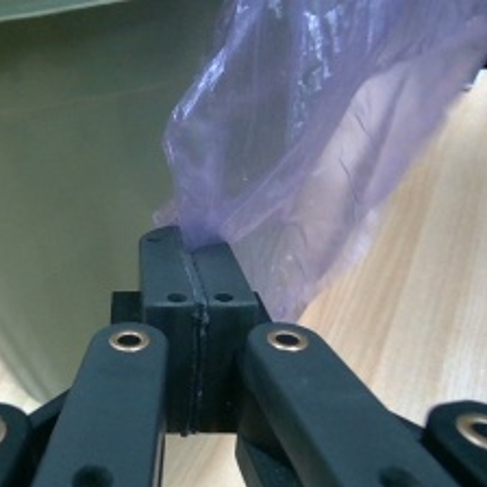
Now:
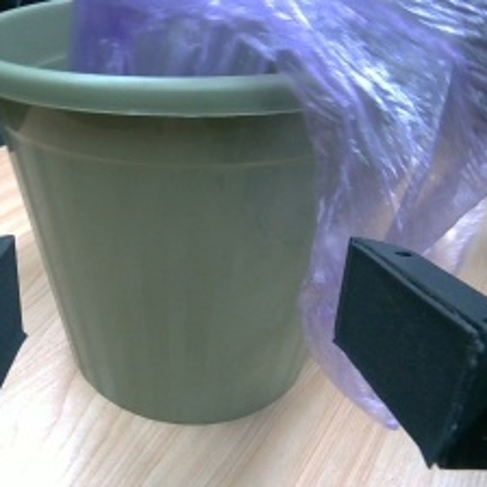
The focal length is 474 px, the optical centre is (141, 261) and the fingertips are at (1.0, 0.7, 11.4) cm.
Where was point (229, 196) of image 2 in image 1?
[104, 147]
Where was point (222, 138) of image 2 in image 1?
[74, 57]
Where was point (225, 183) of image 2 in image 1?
[91, 128]
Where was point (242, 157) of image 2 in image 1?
[108, 85]
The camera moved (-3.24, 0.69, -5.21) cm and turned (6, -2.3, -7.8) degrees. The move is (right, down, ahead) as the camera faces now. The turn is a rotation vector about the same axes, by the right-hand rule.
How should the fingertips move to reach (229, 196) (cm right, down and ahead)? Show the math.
In image 1: (104, 147)
Lens distortion: small
Without the rotation = (104, 147) rotated by (-6, 2.3, 7.8) degrees = (136, 196)
Shift in x = 136 − 229 = -93 px
Pixels from centre = 136 − 141 = -5 px
Depth = (focal length × move right − pixels from centre × move ahead) / shift = (474 × (-3.24) − (-5) × (-5.21)) / (-93) = (-1535.76 − 26.05) / (-93) = -1561.81 / (-93) = 16.8 cm
Right of the camera = (x − centre x) × depth / focal length = (229 − 141) × 16.8 / 474 = 3.1 cm
Down from the camera = (y − centre y) × depth / focal length = (196 − 261) × 16.8 / 474 = -2.3 cm
Offset = (right, down, depth) − fingertips = (3.1, -2.3, 16.8) − (1.0, 0.7, 11.4) = (2.1, -3.0, 5.4) cm
Would the fingertips close on that exact spot? no
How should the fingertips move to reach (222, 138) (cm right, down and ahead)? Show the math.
In image 1: (74, 57)
Lens distortion: small
Without the rotation = (74, 57) rotated by (-6, 2.3, 7.8) degrees = (119, 108)
Shift in x = 119 − 222 = -103 px
Pixels from centre = 119 − 141 = -22 px
Depth = (focal length × move right − pixels from centre × move ahead) / shift = (474 × (-3.24) − (-22) × (-5.21)) / (-103) = (-1535.76 − 114.62) / (-103) = -1650.38 / (-103) = 16.0 cm
Right of the camera = (x − centre x) × depth / focal length = (222 − 141) × 16.0 / 474 = 2.7 cm
Down from the camera = (y − centre y) × depth / focal length = (138 − 261) × 16.0 / 474 = -4.2 cm
Offset = (right, down, depth) − fingertips = (2.7, -4.2, 16.0) − (1.0, 0.7, 11.4) = (1.7, -4.9, 4.6) cm
Would the fingertips close on that exact spot? no
